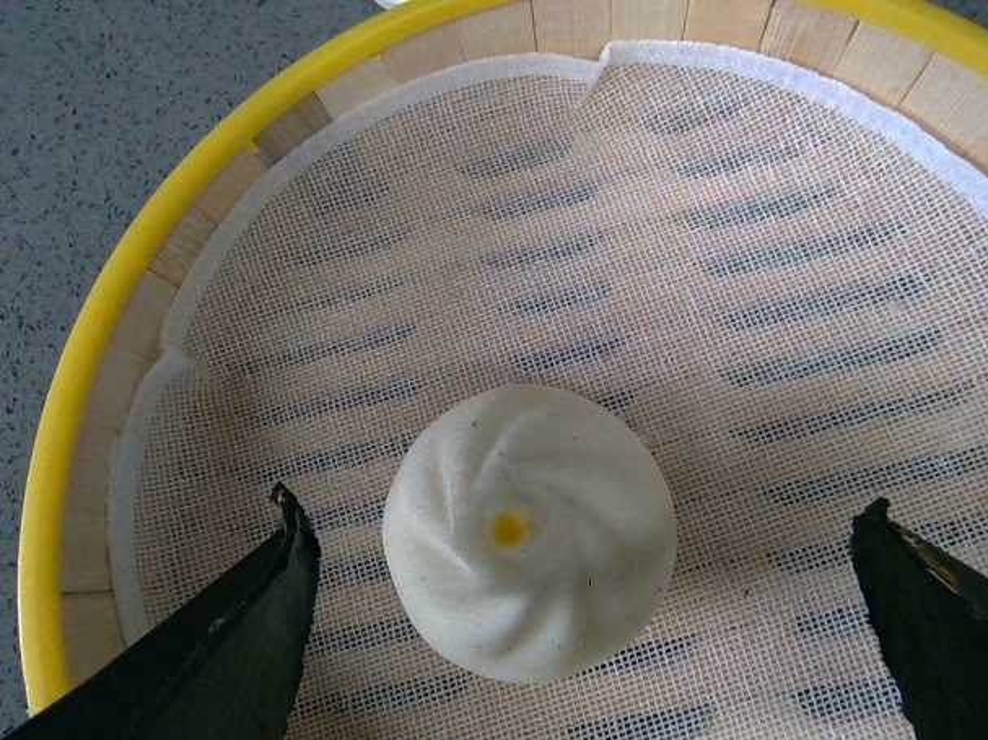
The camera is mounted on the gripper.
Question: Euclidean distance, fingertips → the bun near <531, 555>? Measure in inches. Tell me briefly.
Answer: The gap from the gripper tips to the bun near <531, 555> is around 0.4 inches.

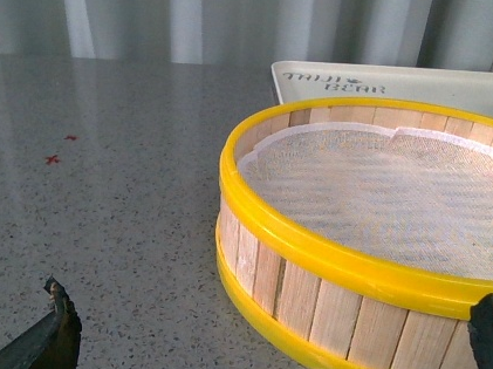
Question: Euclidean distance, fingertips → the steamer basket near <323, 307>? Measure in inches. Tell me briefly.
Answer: The gap from the gripper tips to the steamer basket near <323, 307> is around 4.0 inches.

